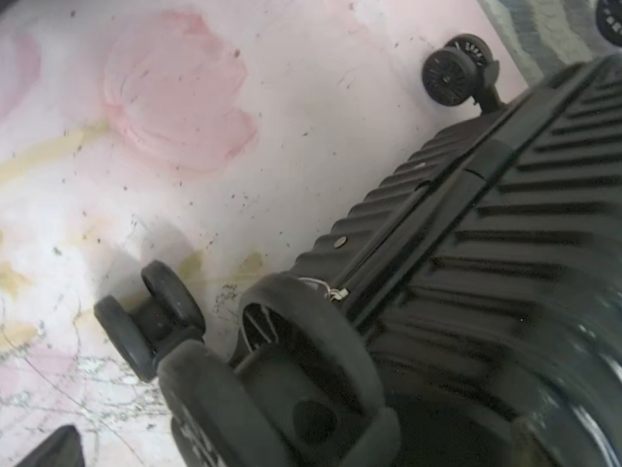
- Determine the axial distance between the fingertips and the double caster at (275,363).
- It's 0.022 m.
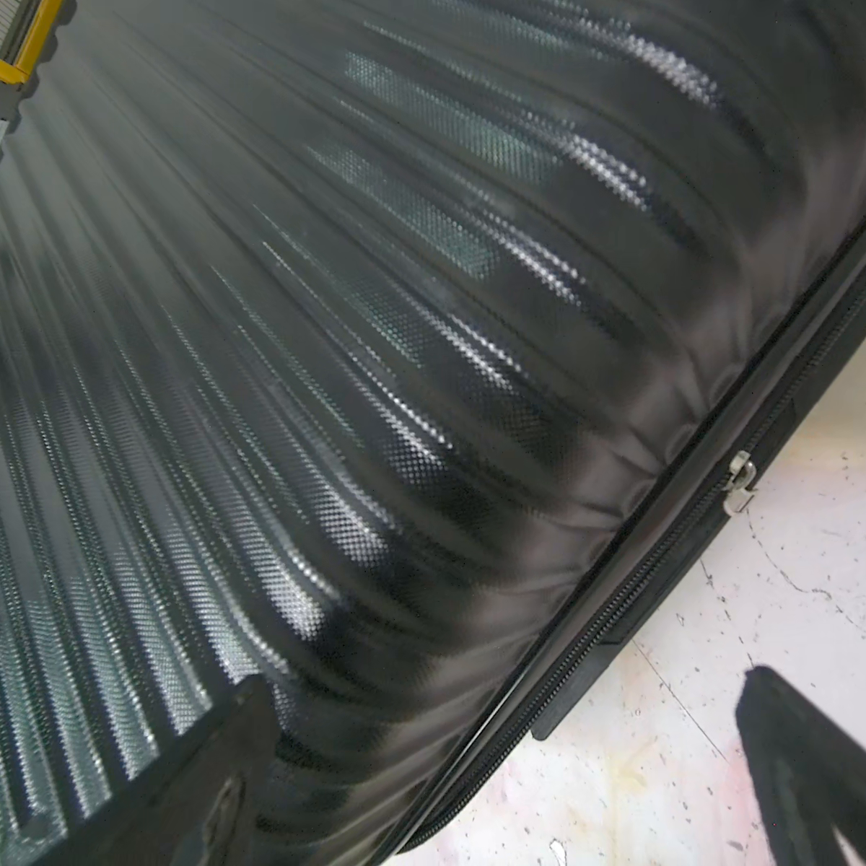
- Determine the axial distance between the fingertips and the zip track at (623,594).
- It's 0.057 m.
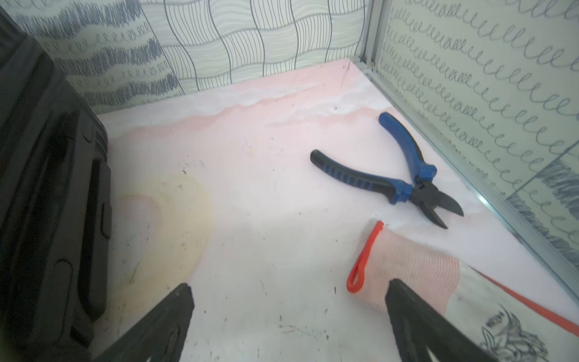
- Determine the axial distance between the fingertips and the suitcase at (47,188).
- It's 0.081 m.
